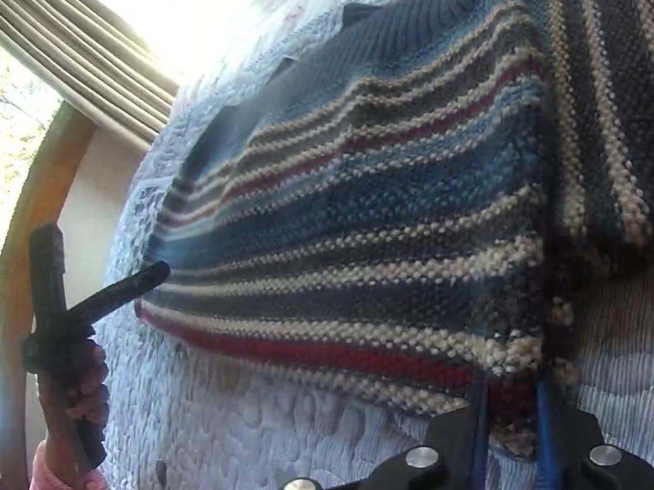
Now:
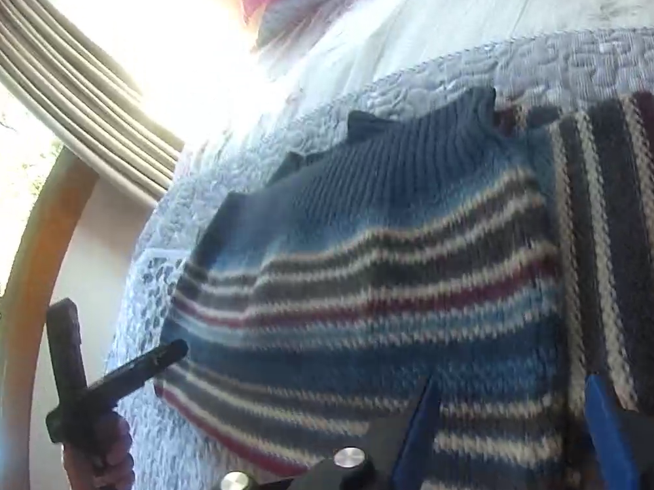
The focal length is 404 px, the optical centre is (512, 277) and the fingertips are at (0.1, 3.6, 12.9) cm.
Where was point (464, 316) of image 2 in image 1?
[445, 137]
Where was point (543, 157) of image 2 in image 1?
[538, 6]
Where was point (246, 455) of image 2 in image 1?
[211, 346]
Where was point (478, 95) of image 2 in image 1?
out of view
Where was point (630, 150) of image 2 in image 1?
out of view
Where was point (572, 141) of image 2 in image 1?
out of view
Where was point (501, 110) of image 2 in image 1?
out of view
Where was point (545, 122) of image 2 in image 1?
out of view
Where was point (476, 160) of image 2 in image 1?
[468, 8]
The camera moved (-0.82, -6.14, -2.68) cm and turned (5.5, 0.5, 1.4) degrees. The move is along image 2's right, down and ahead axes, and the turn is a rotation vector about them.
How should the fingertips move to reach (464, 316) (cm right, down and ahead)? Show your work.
In image 1: (445, 137)
Lens distortion: small
Without the rotation = (445, 137) rotated by (-5.5, -0.5, -1.4) degrees = (440, 181)
Parallax in y = 181 - 316 = -135 px
Pixels from centre = 181 - 277 = -96 px
Depth = (focal length · move down - pixels from centre · move ahead) / parallax = (404 · (-6.14) - (-96) · (-2.68)) / (-135) = (-2480.56 - 257.28) / (-135) = -2737.84 / (-135) = 20.3 cm
Right of the camera = (x - centre x) · depth / focal length = (464 - 512) · 20.3 / 404 = -2.4 cm
Down from the camera = (y - centre y) · depth / focal length = (316 - 277) · 20.3 / 404 = 2.0 cm
From the fingertips = (right, down, depth) - fingertips = (-2.4, 2.0, 20.3) - (0.1, 3.6, 12.9) = (-2.5, -1.6, 7.4) cm
Would closing now pinch that exact spot? no
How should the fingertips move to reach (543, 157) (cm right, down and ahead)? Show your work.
In image 1: (538, 6)
Lens distortion: too large to triangulate
Estimated depth ≈ 22.3 cm
Right of the camera ≈ 1.8 cm
Down from the camera ≈ -6.8 cm
From the fingertips = (right, down, depth) - fingertips = (1.8, -6.8, 22.3) - (0.1, 3.6, 12.9) = (1.7, -10.4, 9.4) cm
Would closing now pinch that exact spot? no
